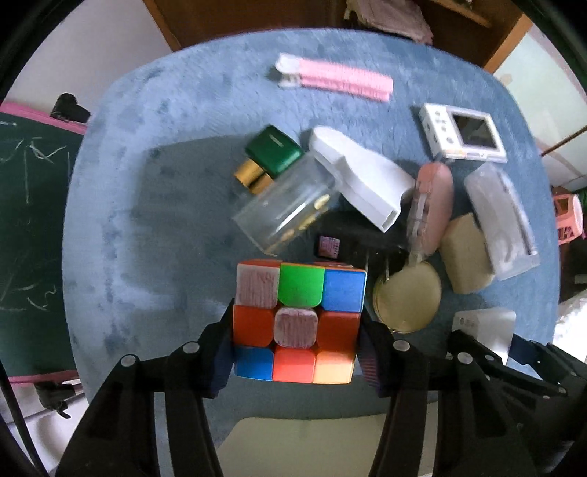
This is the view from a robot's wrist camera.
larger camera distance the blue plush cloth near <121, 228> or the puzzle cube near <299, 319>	the blue plush cloth
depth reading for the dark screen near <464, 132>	13.8cm
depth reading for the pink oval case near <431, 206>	12.6cm
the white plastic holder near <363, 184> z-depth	12.3cm
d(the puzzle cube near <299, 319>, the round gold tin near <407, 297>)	8.9cm
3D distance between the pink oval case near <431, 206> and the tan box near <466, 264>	5.3cm
